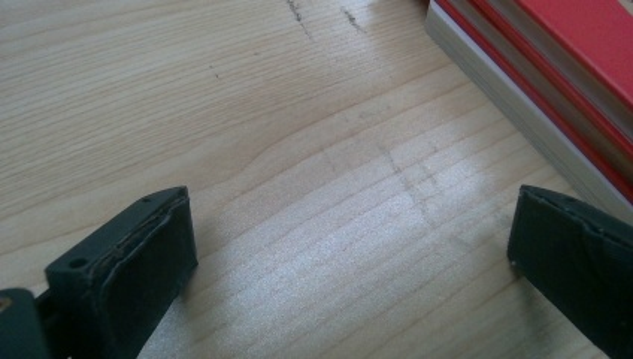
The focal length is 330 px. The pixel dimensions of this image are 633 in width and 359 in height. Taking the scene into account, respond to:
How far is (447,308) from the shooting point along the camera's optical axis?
0.299ft

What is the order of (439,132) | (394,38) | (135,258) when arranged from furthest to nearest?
(394,38) > (439,132) > (135,258)

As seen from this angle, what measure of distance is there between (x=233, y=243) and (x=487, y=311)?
0.077 metres

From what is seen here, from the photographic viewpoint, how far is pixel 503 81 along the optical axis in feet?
0.371

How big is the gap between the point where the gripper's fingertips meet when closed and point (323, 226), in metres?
0.016

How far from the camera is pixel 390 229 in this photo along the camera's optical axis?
0.101 meters

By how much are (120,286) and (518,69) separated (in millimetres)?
128

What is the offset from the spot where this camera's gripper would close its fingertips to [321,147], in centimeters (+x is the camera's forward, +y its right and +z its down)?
(0.1, -0.8, -1.9)

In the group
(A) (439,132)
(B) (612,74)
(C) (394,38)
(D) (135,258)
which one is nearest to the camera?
(D) (135,258)

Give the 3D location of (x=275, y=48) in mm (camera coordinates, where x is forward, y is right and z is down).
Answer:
(135, -17, -55)

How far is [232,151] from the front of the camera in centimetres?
11.4

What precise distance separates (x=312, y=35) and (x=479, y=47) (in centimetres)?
6.6

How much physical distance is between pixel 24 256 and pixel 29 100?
0.209 ft

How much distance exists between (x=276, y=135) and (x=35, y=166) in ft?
0.281

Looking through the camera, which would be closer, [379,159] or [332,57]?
[379,159]

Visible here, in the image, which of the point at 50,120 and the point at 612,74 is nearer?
the point at 612,74

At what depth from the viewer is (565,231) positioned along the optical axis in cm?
6.9

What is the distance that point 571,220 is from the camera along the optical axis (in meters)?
0.068

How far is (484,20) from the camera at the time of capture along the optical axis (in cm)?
11.1

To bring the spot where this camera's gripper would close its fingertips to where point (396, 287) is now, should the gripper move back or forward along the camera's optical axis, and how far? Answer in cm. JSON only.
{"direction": "back", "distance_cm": 2.0}

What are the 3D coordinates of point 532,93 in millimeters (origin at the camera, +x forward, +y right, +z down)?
(106, 71, -28)

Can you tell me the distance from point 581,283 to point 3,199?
166 mm

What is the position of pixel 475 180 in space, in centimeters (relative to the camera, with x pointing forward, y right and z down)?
(10.8, 5.3, 0.0)

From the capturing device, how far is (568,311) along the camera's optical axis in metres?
0.070

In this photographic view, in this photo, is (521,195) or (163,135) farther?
(163,135)

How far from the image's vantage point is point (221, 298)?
9.4 centimetres

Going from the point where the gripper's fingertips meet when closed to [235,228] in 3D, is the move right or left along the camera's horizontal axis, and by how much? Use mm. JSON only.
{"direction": "left", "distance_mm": 35}
